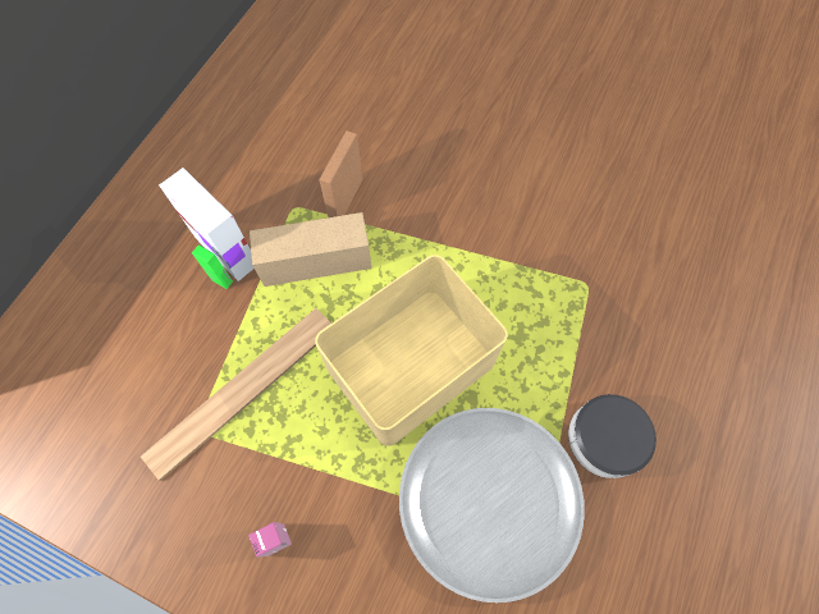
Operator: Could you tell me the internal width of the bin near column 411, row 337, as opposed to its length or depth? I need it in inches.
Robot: 5 inches
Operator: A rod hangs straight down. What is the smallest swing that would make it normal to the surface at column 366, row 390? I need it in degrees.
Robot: 0 deg
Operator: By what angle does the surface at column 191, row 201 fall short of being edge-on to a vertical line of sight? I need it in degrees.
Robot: 90 deg
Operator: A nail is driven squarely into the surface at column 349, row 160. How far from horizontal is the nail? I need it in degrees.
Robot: 1 deg
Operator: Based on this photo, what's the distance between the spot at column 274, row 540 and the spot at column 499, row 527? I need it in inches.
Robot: 9 inches
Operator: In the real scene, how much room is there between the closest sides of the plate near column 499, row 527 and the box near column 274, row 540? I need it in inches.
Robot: 5 inches
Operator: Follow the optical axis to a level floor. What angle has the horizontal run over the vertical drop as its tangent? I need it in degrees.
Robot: 22 deg
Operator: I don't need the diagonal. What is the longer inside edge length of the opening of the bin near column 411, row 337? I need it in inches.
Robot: 6 inches
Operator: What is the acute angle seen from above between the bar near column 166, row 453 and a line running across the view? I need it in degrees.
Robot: 44 deg
